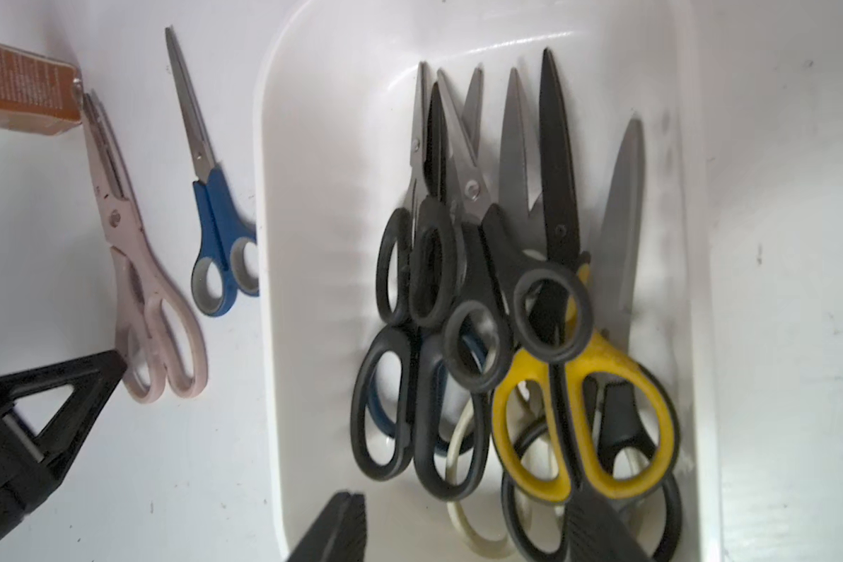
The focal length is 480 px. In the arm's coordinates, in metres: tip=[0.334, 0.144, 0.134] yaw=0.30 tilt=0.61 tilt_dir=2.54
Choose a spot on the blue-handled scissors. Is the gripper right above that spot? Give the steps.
Blue-handled scissors: at (227, 235)
Where the gripper would land: (557, 389)
Error right in the picture ≈ -0.203 m
Error up in the picture ≈ 0.054 m
Picture right, in the arm's axes = (cos(yaw), sin(yaw)) = (cos(0.30), sin(0.30)) = (0.955, 0.296)
Picture up, in the arm's axes = (-sin(yaw), cos(yaw)) = (-0.296, 0.955)
Move = error right × picture right + error up × picture up = -0.203 × (0.955, 0.296) + 0.054 × (-0.296, 0.955) = (-0.210, -0.009) m
New position = tip + move = (0.334, 0.144) + (-0.210, -0.009) = (0.124, 0.135) m
Length of the move = √((-0.210)² + (-0.009)²) = 0.210 m
Lined up (within 0.02 m)? 0.210 ≥ 0.02, so no
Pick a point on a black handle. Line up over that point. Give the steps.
Black handle: at (397, 343)
Where the gripper would land: (557, 389)
Error right in the picture ≈ -0.078 m
Error up in the picture ≈ 0.006 m
Picture right, in the arm's axes = (cos(yaw), sin(yaw)) = (cos(0.30), sin(0.30)) = (0.955, 0.296)
Picture up, in the arm's axes = (-sin(yaw), cos(yaw)) = (-0.296, 0.955)
Move = error right × picture right + error up × picture up = -0.078 × (0.955, 0.296) + 0.006 × (-0.296, 0.955) = (-0.076, -0.017) m
New position = tip + move = (0.334, 0.144) + (-0.076, -0.017) = (0.258, 0.127) m
Length of the move = √((-0.076)² + (-0.017)²) = 0.078 m
Lined up already (within 0.02 m)? 0.078 ≥ 0.02, so no
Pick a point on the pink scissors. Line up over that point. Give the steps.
Pink scissors: at (146, 290)
Where the gripper would land: (557, 389)
Error right in the picture ≈ -0.277 m
Error up in the picture ≈ 0.020 m
Picture right, in the arm's axes = (cos(yaw), sin(yaw)) = (cos(0.30), sin(0.30)) = (0.955, 0.296)
Picture up, in the arm's axes = (-sin(yaw), cos(yaw)) = (-0.296, 0.955)
Move = error right × picture right + error up × picture up = -0.277 × (0.955, 0.296) + 0.020 × (-0.296, 0.955) = (-0.270, -0.063) m
New position = tip + move = (0.334, 0.144) + (-0.270, -0.063) = (0.064, 0.081) m
Length of the move = √((-0.270)² + (-0.063)²) = 0.277 m
Lined up already (within 0.02 m)? 0.277 ≥ 0.02, so no
